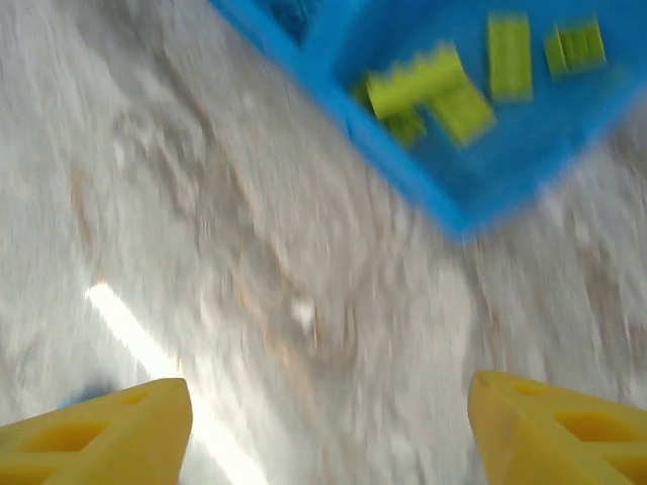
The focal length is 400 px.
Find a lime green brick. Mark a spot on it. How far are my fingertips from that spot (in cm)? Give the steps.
Where the fingertips would meet: at (329, 392), depth ≈ 9.3 cm
Lime green brick: at (509, 30), depth ≈ 30.9 cm
Forward = object depth - fingertip depth = 30.9 - 9.3 = 21.6 cm
Right of the fingertips ≈ 14.4 cm
Down from the fingertips ≈ -20.3 cm
Distance = √(forward² + right² + down²) = √(21.6² + 14.4² + (-20.3)²) = 33.0 cm
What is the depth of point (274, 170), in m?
0.323
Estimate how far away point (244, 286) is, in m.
0.320
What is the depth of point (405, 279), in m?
0.319
